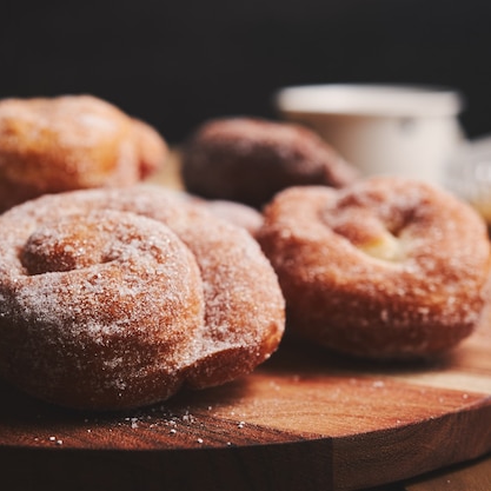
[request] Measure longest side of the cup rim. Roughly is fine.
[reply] Approx. 0.09m
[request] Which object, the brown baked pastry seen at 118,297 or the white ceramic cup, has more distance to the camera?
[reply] The white ceramic cup
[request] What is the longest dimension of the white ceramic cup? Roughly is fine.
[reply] Approx. 0.08m
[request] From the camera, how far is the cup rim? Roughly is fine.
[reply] Approx. 0.63m
